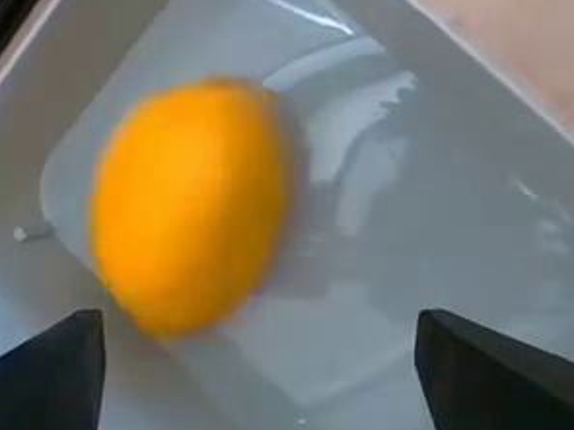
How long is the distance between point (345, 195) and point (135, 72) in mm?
81

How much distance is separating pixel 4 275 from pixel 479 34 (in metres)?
0.159

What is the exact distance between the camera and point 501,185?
7.78 inches

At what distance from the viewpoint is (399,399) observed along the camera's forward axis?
0.209m

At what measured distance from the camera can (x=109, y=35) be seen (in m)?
0.188

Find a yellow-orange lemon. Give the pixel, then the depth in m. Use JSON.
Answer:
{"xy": [185, 203], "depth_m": 0.167}

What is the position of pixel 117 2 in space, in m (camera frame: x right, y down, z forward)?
(-0.049, -0.061, 0.180)

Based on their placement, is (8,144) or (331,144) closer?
(8,144)

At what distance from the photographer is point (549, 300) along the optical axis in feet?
0.653

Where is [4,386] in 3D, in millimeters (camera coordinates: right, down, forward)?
(-34, 21, 72)

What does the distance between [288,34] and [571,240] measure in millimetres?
105

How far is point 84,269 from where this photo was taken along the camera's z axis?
21.5 cm

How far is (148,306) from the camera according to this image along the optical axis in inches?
6.94

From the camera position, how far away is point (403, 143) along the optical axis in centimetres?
20.1

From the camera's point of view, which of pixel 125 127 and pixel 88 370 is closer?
pixel 88 370

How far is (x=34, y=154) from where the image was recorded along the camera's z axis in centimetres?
20.0

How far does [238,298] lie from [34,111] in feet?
0.274

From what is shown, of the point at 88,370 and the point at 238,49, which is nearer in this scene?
the point at 88,370
